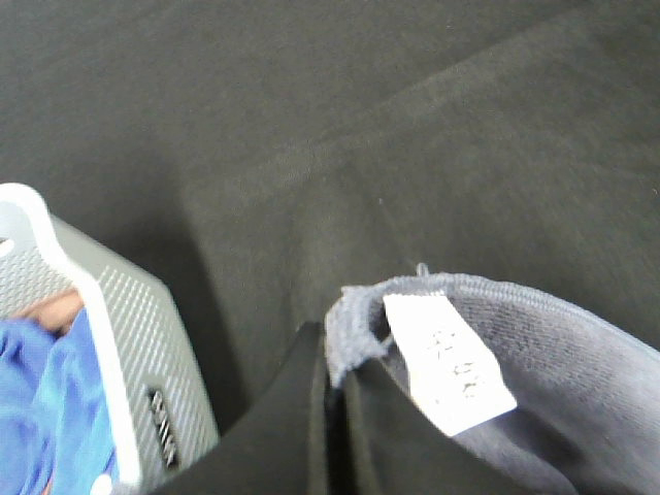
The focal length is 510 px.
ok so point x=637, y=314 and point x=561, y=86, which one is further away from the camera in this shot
point x=561, y=86

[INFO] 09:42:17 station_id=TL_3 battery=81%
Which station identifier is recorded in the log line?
TL_3

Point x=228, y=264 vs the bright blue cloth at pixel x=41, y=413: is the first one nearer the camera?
no

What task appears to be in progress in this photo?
The gripper appears to be handling a grey fabric item near a basket of fabrics.

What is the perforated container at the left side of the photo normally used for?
Holding laundry or other items

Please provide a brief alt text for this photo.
Gripper at a grey fabric item beside a basket

